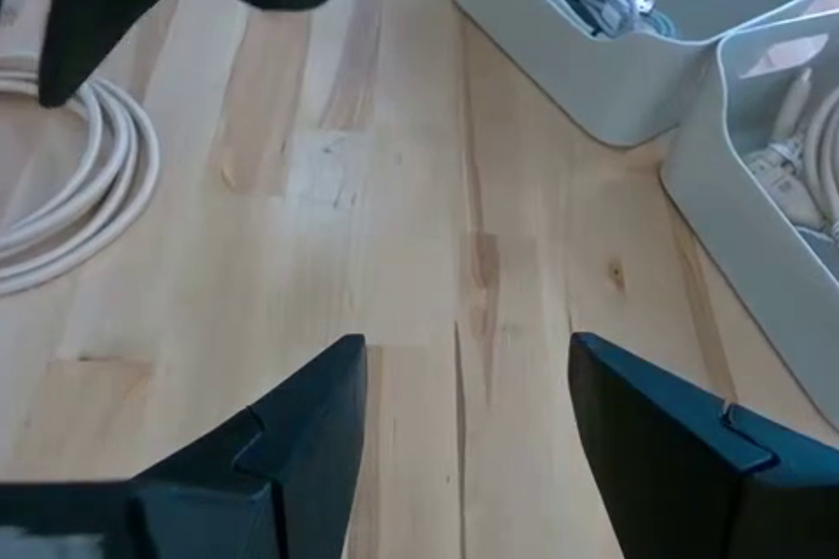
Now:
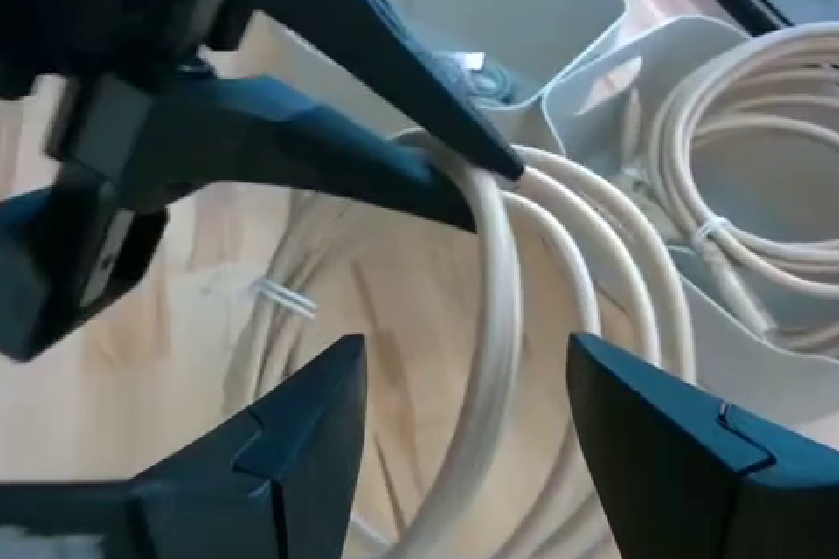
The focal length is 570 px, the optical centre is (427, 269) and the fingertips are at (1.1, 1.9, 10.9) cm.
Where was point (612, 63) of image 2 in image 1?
[796, 33]
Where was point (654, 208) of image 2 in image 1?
[798, 188]
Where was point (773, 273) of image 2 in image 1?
out of view
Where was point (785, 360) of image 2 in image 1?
out of view
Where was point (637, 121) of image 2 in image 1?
[802, 100]
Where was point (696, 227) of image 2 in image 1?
out of view
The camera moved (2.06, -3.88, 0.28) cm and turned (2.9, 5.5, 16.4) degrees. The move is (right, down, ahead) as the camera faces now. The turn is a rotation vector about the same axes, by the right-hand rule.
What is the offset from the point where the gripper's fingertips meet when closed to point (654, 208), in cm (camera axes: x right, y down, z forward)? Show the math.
Same point in image 1: (798, 188)
Lens distortion: small
Without the rotation = (798, 188) rotated by (-2.9, -5.5, -16.4) degrees = (691, 133)
Parallax in y = 133 - 208 = -75 px
Pixels from centre = 133 - 269 = -136 px
Depth = (focal length * move down - pixels from centre * move ahead) / parallax = (570 * (-3.88) - (-136) * 0.28) / (-75) = (-2211.6 - (-38.08)) / (-75) = -2173.52 / (-75) = 29.0 cm
Right of the camera = (x - centre x) * depth / focal length = (654 - 427) * 29.0 / 570 = 11.5 cm
Down from the camera = (y - centre y) * depth / focal length = (208 - 269) * 29.0 / 570 = -3.1 cm
From the fingertips = (right, down, depth) - fingertips = (11.5, -3.1, 29.0) - (1.1, 1.9, 10.9) = (10.4, -5.0, 18.1) cm
If I closed now, would that point be between the fingertips? no
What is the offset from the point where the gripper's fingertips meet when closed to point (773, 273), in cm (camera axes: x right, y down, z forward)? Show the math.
Same point in image 1: out of view, so can't triangulate
Depth by eye ≈ 23.8 cm
Right of the camera ≈ 14.6 cm
Down from the camera ≈ 0.2 cm
From the fingertips = (right, down, depth) - fingertips = (14.6, 0.2, 23.8) - (1.1, 1.9, 10.9) = (13.5, -1.7, 12.9) cm
If I closed now, would that point be between the fingertips? no
